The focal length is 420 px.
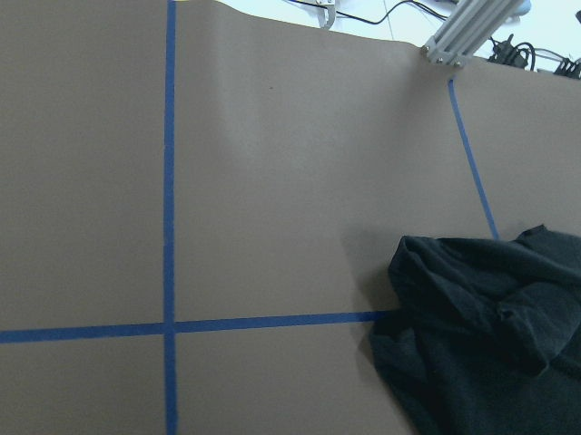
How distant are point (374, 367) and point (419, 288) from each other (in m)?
0.091

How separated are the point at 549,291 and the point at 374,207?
21.2 cm

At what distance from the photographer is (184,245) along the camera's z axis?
0.408 meters

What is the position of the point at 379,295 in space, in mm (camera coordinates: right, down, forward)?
(94, 82, 453)

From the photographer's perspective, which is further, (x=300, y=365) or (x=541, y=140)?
(x=541, y=140)

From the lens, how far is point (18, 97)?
414mm

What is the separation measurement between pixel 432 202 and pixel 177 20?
384 millimetres

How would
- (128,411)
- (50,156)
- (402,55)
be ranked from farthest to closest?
1. (402,55)
2. (50,156)
3. (128,411)

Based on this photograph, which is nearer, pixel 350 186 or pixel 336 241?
pixel 336 241

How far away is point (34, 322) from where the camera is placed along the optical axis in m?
0.345

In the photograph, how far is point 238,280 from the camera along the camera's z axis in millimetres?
411

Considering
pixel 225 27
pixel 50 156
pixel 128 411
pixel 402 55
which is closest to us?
pixel 128 411

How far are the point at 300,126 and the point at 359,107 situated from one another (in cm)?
9.4

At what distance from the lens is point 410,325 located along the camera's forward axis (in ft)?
1.378

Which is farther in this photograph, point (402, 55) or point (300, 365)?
point (402, 55)

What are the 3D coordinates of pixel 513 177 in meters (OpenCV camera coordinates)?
(0.309, -0.060, 0.587)

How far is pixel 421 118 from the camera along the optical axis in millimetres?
577

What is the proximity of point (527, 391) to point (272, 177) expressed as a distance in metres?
0.357

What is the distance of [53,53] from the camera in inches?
17.49

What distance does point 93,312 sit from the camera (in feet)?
1.184

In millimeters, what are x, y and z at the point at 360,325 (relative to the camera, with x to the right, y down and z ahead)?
(72, 109, 434)

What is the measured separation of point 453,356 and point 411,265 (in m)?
0.100

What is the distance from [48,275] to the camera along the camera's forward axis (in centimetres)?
36.1
